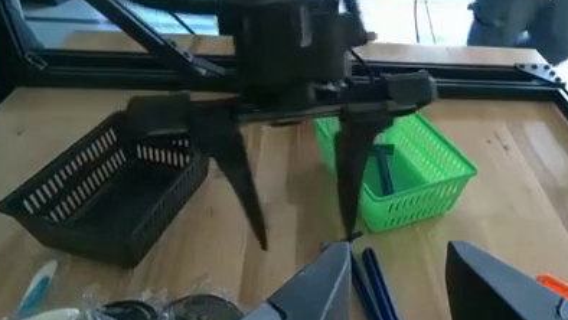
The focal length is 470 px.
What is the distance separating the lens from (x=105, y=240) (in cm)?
38.3

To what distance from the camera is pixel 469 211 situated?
0.45 metres

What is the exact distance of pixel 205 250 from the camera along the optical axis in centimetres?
41.9

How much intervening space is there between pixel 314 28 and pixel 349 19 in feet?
0.06

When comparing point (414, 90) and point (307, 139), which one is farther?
point (307, 139)

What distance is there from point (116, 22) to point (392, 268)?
435 millimetres

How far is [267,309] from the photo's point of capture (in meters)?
0.07

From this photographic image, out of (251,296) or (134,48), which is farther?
(134,48)

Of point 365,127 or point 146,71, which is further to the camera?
point 146,71

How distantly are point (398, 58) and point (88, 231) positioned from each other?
1.635 ft

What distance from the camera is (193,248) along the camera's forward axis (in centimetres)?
42.1

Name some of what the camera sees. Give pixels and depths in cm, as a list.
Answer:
- thin blue razor (384, 310): 34.8 cm

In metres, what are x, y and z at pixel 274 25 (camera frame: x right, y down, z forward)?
(-0.003, -0.064, 0.229)

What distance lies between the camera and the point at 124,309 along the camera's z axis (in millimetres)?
344

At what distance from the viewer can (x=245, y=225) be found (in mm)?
443

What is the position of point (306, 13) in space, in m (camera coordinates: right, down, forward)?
(0.012, -0.070, 0.228)

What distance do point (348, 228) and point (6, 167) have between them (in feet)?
1.28

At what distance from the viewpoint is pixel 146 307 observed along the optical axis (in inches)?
13.67
